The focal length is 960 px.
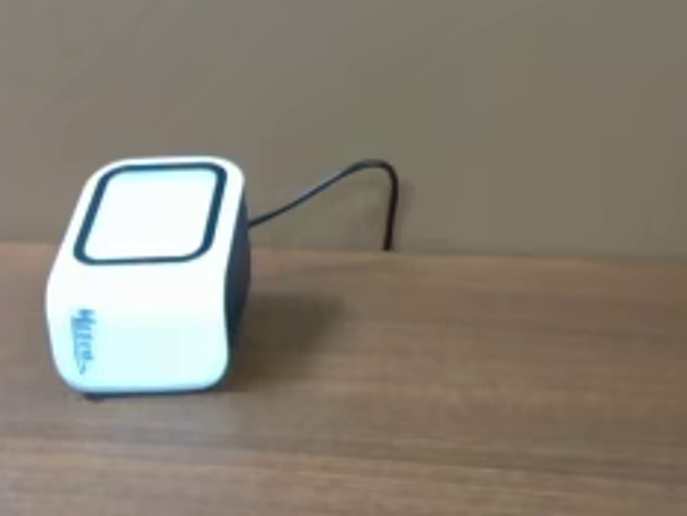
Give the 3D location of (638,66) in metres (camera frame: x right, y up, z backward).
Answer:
(0.178, 0.115, -0.559)

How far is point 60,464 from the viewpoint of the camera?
1.493 ft

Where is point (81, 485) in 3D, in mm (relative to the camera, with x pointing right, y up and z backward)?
(-114, -101, -439)

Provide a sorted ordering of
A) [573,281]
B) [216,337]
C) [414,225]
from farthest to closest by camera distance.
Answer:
[414,225] → [573,281] → [216,337]

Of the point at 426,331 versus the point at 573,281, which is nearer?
the point at 426,331

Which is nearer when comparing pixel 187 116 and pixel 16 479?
pixel 16 479

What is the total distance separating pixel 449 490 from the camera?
1.331 ft

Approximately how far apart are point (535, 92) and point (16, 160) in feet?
1.178

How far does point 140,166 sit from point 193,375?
0.133m

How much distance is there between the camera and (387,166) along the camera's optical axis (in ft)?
2.057

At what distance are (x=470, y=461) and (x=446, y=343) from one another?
11.2 centimetres

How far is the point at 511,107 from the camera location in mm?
590

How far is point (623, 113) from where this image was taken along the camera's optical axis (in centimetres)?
57.2

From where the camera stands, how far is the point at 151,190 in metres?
0.542

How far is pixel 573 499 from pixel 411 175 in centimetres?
28.5

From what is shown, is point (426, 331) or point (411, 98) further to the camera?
point (411, 98)

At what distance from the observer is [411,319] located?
0.553 metres

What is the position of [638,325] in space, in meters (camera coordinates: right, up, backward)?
(0.168, -0.039, -0.525)

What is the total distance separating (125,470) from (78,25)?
31.9 centimetres

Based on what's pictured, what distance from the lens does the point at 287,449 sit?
446 millimetres

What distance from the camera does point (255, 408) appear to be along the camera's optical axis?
484mm

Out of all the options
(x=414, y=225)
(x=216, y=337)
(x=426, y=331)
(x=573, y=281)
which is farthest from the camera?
(x=414, y=225)

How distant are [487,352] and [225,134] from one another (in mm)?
242
